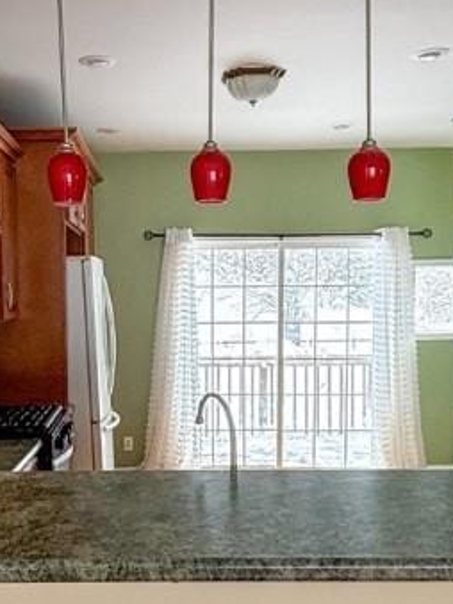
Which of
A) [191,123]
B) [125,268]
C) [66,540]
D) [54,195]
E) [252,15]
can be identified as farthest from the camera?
[125,268]

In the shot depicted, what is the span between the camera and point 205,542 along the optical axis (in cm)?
131

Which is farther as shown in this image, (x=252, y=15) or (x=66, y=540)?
(x=252, y=15)

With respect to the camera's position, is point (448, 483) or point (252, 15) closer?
point (448, 483)

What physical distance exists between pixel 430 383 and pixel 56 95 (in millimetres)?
3500

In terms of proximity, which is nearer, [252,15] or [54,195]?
[54,195]

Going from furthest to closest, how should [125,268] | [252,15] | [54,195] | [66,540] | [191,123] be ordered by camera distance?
[125,268] > [191,123] > [252,15] > [54,195] > [66,540]

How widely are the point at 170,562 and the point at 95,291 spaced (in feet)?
9.69

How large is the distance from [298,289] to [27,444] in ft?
10.3

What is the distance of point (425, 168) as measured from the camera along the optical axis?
581 cm

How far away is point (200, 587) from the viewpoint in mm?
1653

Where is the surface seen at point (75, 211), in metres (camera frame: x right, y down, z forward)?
(-0.86, -0.51, 4.28)

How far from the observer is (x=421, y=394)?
5.80m

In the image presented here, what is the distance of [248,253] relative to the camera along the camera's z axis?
5.70m

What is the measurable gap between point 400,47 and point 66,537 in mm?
2796

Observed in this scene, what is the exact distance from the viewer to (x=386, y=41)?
3358 mm

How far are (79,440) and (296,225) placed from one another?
2.47 metres

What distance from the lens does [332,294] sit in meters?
5.77

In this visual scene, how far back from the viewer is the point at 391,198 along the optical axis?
577 centimetres

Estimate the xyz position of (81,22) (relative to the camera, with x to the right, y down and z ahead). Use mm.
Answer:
(-556, -1055, 2917)

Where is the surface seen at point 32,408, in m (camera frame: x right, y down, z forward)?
(-0.96, 0.53, 3.66)

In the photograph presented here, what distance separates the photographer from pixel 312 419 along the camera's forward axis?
5.78 meters

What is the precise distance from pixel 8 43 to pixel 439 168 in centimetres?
366
